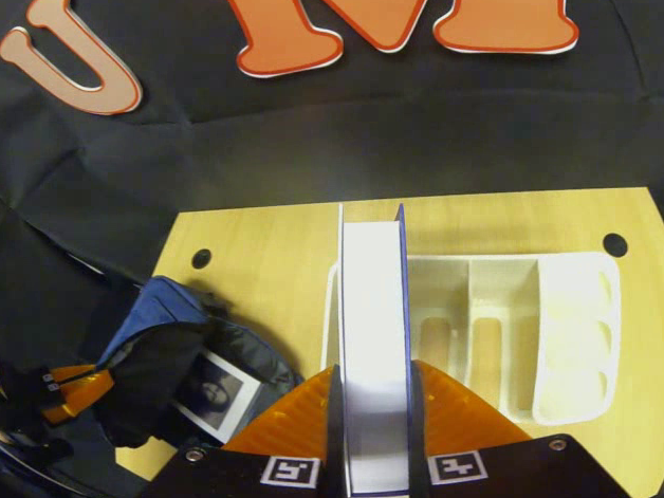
depth to point (270, 416): 10.3 centimeters
depth to point (232, 86): 35.9 centimeters
depth to point (450, 133): 41.7 centimeters
depth to point (332, 157): 51.6 centimeters
depth to point (204, 284): 69.2 centimeters
depth to point (149, 47): 28.5 centimeters
range to point (635, 302): 39.3 centimeters
